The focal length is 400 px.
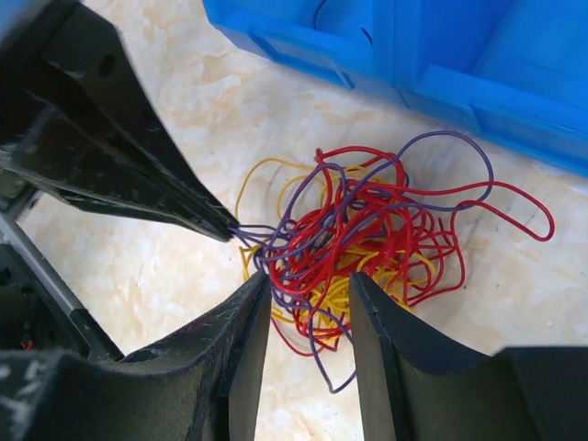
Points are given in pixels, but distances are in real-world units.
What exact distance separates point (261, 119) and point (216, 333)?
24.4cm

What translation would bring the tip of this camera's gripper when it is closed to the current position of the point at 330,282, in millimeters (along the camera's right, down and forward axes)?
(12, 10, 55)

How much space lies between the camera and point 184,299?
31.1 centimetres

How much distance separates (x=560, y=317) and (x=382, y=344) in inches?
6.09

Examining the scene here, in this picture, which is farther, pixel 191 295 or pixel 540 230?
pixel 191 295

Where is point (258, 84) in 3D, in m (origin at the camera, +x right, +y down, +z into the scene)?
(-0.028, -0.107, 0.318)

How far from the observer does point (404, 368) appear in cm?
6.0

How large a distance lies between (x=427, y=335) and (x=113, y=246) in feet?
1.121

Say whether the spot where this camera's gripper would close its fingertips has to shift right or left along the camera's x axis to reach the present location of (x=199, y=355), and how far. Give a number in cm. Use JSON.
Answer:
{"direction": "left", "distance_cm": 2.4}

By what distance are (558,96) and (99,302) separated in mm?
377

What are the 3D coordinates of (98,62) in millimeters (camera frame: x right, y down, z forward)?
(-60, -48, 126)

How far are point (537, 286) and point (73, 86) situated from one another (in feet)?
0.707

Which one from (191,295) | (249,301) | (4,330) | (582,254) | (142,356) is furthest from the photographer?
(4,330)

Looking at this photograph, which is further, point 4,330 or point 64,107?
point 4,330

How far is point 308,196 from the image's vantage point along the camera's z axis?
27.2 cm

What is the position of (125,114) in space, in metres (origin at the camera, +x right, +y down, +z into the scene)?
(-0.060, -0.038, 0.147)

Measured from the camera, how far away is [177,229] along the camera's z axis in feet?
1.082

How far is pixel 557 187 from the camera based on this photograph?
0.642ft

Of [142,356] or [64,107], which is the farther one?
[64,107]

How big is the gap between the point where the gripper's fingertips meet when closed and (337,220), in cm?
6.4

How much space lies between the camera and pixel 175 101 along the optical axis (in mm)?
365

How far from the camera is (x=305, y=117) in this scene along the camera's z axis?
0.943 feet

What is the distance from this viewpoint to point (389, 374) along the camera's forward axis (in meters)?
0.070

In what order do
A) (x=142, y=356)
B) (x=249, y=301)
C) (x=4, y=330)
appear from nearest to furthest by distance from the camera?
(x=142, y=356) < (x=249, y=301) < (x=4, y=330)

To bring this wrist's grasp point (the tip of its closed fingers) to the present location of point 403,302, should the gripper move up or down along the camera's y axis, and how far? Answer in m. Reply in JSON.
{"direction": "down", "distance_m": 0.024}

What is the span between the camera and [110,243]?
1.212ft

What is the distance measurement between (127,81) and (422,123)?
17.0 centimetres
